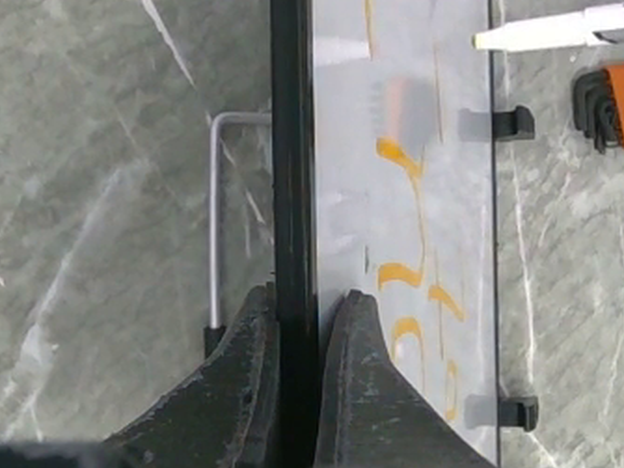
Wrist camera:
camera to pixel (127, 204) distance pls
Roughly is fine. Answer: Roughly 14 in.
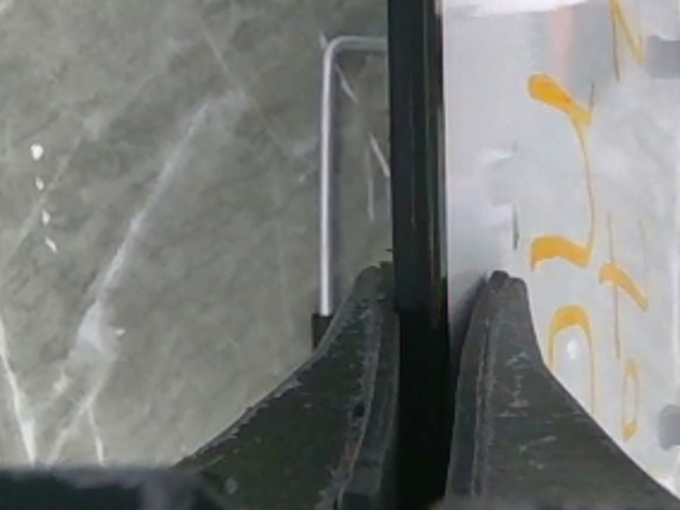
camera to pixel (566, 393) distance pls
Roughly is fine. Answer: Roughly 4 in.
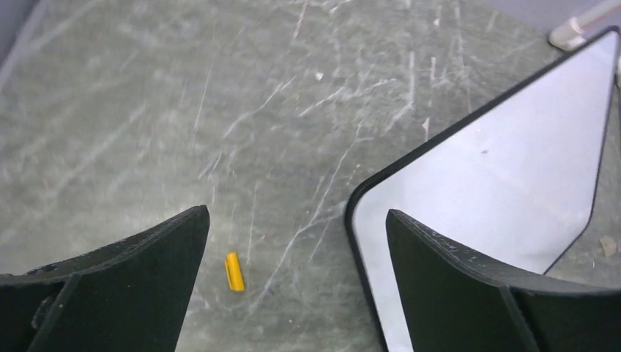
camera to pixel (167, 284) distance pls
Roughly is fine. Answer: Roughly 4 in.
